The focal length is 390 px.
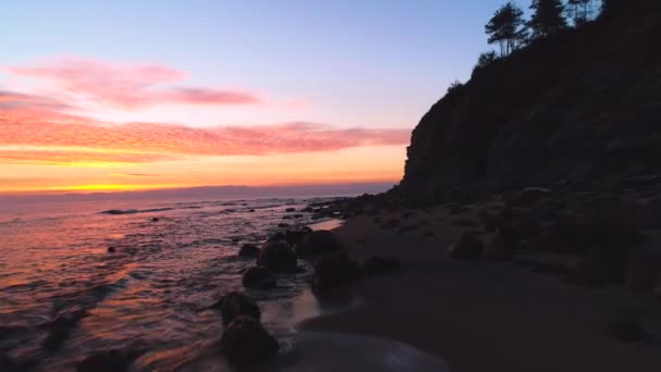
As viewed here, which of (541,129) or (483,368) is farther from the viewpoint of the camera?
(541,129)

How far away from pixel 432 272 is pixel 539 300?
7.69 ft

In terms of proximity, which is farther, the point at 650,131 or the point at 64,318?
the point at 650,131

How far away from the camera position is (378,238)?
503 inches

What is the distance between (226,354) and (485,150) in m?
30.9

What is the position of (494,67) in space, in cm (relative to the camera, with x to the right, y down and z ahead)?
(1503, -1083, 3562)

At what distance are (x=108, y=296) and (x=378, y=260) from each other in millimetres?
5816

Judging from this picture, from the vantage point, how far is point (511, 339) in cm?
426

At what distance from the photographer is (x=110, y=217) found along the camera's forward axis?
3672 cm

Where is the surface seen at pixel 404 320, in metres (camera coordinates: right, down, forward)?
(1.01, 1.82, 5.25)

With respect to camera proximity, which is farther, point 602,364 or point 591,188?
point 591,188

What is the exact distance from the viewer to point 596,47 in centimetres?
2492

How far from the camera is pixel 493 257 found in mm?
7875

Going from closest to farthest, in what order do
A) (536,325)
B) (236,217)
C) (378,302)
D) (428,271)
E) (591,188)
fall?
(536,325)
(378,302)
(428,271)
(591,188)
(236,217)

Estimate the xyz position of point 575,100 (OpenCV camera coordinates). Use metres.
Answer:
(14.28, -4.97, 22.59)

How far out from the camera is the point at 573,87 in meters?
23.5

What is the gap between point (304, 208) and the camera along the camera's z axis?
41156mm

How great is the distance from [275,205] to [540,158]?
37.0 metres

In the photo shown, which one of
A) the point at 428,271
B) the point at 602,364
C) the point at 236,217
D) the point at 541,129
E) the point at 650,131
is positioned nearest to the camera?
the point at 602,364

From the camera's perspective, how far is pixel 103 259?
42.9ft

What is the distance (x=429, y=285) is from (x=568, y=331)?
98.6 inches

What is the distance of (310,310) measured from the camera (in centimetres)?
621

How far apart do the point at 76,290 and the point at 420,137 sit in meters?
35.4
